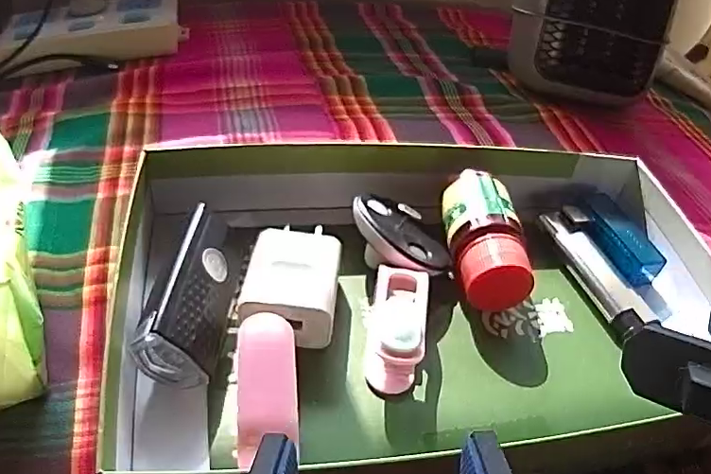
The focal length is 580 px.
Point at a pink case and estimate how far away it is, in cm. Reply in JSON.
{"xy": [268, 390], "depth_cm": 16.7}
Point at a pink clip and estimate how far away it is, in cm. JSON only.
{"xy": [396, 330], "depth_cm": 19.0}
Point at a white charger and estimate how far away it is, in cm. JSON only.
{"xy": [289, 288], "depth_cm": 19.9}
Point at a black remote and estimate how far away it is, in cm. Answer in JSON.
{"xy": [181, 314], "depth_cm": 17.8}
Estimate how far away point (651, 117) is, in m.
0.415
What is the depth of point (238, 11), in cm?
44.1
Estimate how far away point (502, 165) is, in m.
0.263
